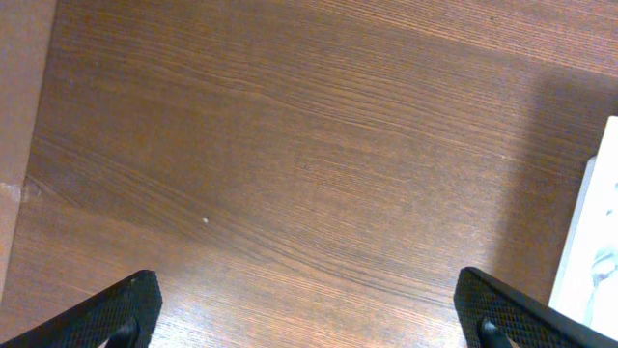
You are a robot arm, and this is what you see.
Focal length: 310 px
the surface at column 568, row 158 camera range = 12 in
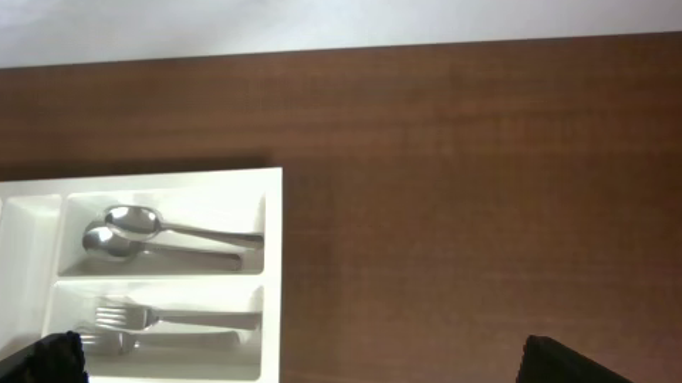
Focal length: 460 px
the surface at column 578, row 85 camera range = 22 in
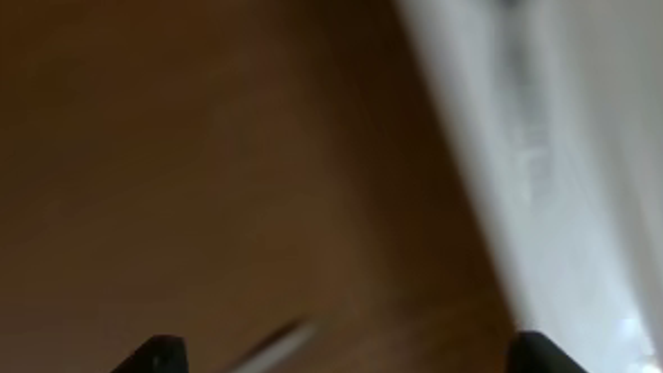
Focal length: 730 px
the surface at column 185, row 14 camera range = 10 in
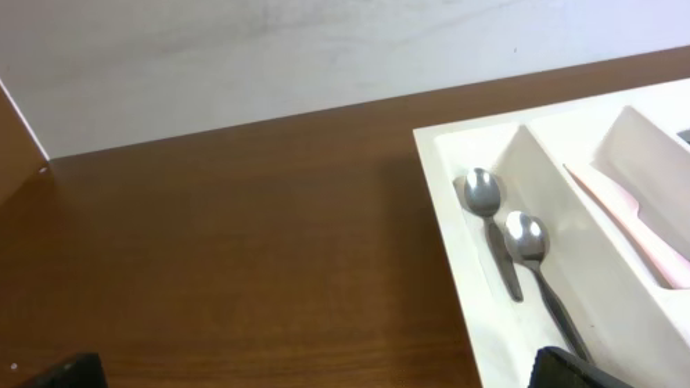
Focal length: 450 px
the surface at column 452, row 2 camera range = 21 in
